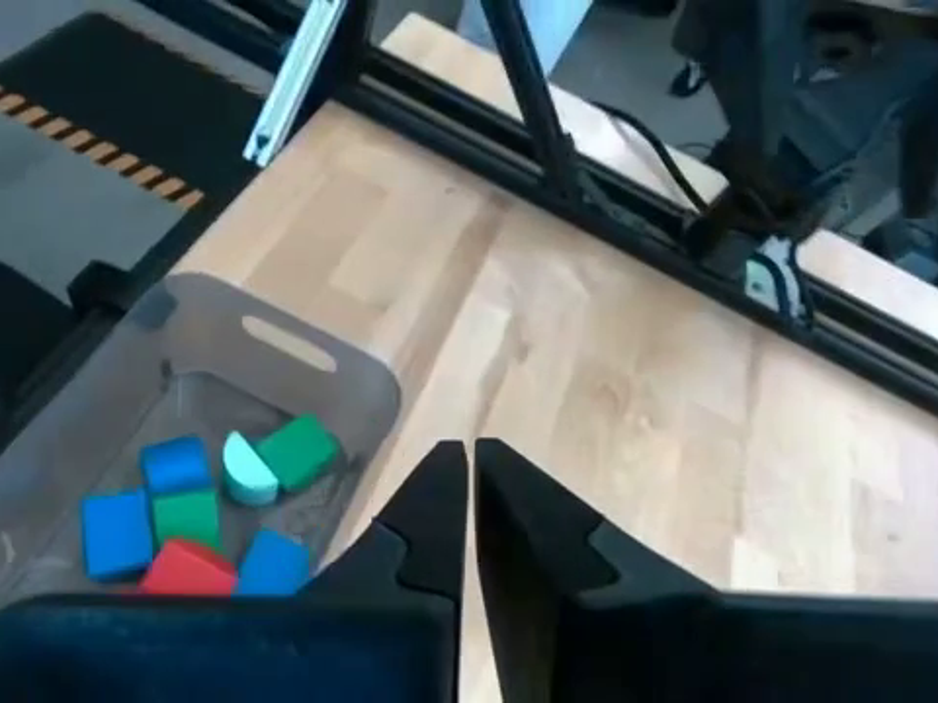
Operator: the green block located at (296, 450), width
Robot: That'd be about 3.7 cm.
Operator: how wide would u say the blue block located at (118, 543) is
Robot: I'd put it at 3.0 cm.
Operator: In this picture, how far from the camera is the blue block located at (118, 543)?
Robot: Approximately 29.6 cm.
